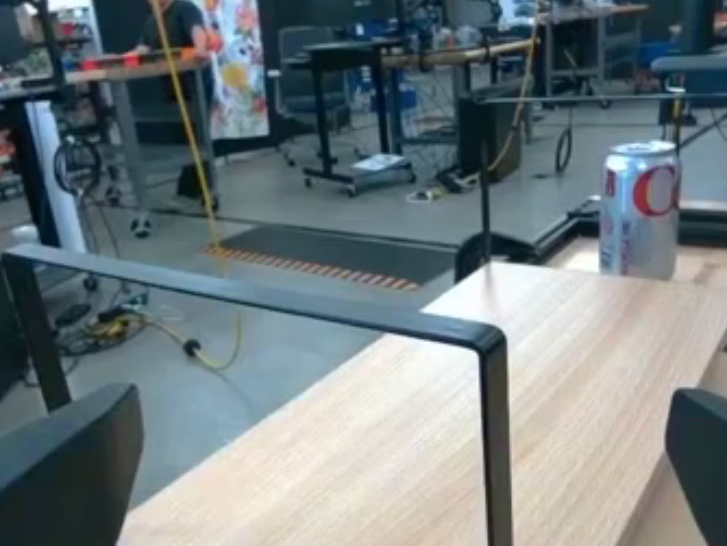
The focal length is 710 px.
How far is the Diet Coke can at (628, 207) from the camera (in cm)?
58.9
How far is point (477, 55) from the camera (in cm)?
423.7
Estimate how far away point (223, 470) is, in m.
0.361
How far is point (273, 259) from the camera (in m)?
3.238
